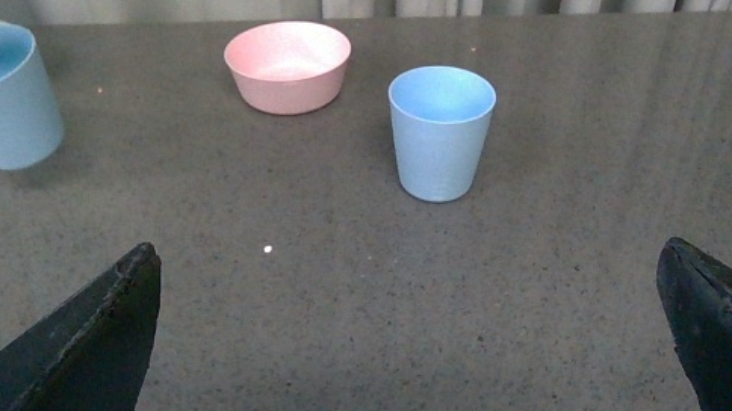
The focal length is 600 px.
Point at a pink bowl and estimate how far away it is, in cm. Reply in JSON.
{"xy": [288, 65], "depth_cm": 63.0}
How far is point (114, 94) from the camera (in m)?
0.599
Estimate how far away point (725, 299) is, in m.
0.083
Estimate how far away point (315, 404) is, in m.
0.323
